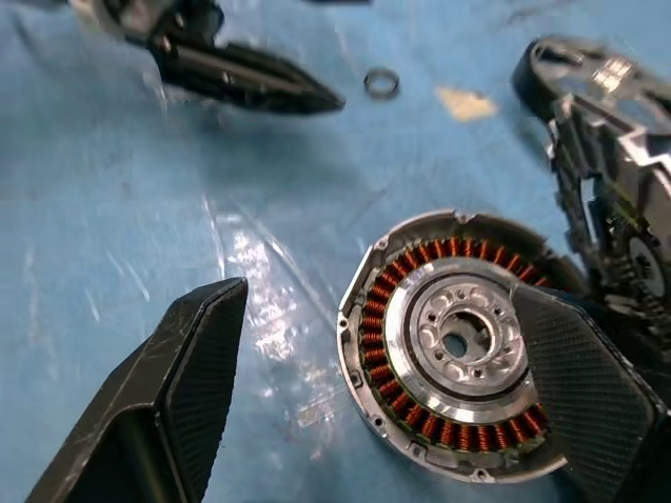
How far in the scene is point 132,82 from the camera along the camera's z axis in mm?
237

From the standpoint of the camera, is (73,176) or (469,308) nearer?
(469,308)

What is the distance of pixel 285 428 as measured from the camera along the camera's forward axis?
163 millimetres

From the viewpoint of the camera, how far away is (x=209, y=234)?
0.197m

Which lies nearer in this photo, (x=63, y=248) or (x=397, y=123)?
(x=63, y=248)

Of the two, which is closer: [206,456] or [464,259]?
[206,456]

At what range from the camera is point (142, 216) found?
0.201m

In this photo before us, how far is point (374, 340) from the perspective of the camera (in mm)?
151

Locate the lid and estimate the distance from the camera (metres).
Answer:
(608, 157), 0.091 metres

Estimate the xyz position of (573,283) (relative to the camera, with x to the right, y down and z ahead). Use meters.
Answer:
(0.086, 0.012, 0.150)

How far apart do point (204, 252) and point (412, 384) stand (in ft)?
0.364

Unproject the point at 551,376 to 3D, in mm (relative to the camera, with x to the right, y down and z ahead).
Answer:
(43, 25, 83)

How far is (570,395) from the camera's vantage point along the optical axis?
76 mm

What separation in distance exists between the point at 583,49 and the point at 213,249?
21.9 cm

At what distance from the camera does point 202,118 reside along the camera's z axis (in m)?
0.225

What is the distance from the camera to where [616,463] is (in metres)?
0.063

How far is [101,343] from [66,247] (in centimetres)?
5.3
